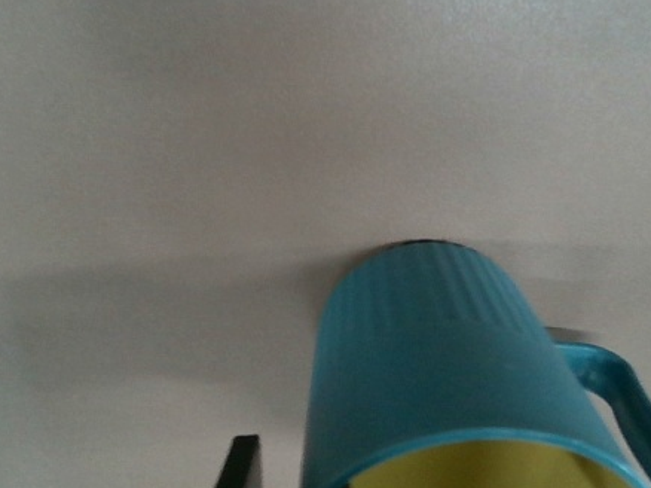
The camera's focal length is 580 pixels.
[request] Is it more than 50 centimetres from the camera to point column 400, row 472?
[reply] no
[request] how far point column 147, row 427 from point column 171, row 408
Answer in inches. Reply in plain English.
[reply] The estimated distance from point column 171, row 408 to point column 147, row 427 is 0.6 inches.
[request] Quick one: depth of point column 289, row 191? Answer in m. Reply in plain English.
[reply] Seen from the camera, point column 289, row 191 lies at a depth of 0.187 metres.
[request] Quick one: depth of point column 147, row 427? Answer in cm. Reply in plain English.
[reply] Along the camera's viewing axis, point column 147, row 427 is 22.8 centimetres out.
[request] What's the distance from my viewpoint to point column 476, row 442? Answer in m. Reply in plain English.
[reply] The distance between the lens and point column 476, row 442 is 0.202 metres.
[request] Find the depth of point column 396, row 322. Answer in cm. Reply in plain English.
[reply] The distance between the lens and point column 396, row 322 is 15.4 centimetres.
